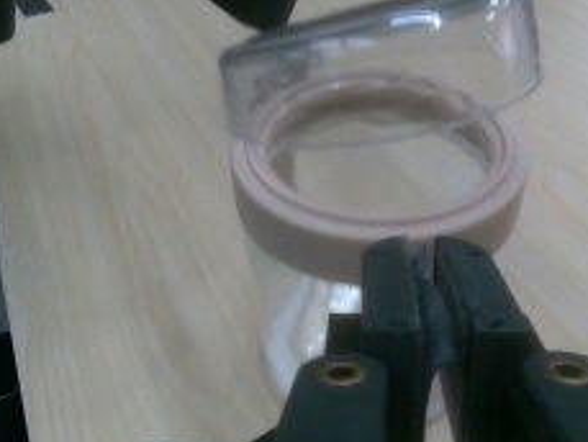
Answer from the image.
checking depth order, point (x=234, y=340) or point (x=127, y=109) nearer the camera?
Point (x=234, y=340).
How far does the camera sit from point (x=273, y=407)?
About 19.5 cm.
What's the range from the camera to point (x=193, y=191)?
About 28.9 cm.
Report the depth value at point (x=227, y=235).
About 26.4 cm.
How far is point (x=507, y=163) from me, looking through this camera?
About 13.6 cm.
